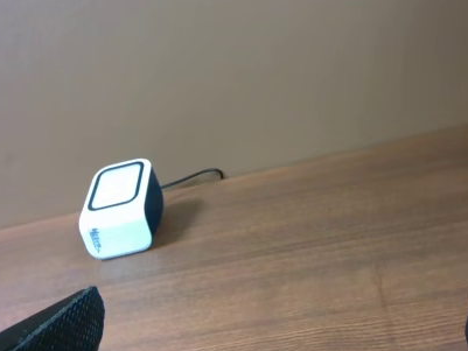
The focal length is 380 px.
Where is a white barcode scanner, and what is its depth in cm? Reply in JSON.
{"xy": [123, 206], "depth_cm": 48.3}
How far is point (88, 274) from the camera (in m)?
0.478
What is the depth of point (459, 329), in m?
0.288
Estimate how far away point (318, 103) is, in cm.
59.4
